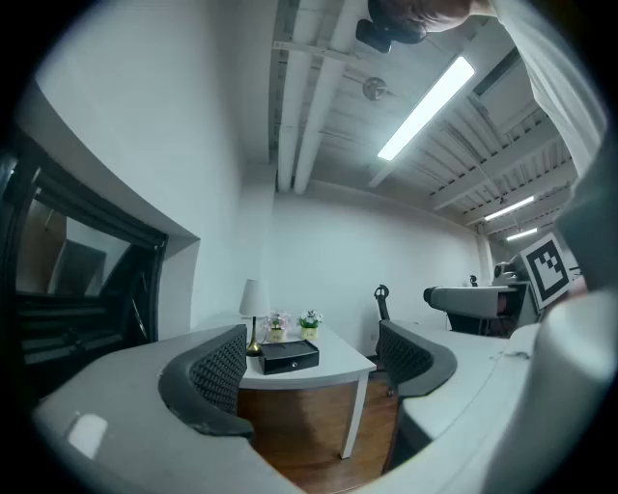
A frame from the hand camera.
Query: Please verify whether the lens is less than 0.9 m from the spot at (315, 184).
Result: No.
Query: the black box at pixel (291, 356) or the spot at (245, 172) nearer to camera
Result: The black box at pixel (291, 356).
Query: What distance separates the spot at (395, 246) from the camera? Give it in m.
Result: Approximately 2.11 m.
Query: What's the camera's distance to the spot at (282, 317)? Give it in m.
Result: Approximately 0.79 m.
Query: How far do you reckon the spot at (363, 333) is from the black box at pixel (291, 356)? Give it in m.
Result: Approximately 1.63 m.
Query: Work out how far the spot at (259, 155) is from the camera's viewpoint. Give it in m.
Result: Approximately 1.58 m.
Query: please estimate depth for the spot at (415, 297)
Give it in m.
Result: Approximately 2.01 m.
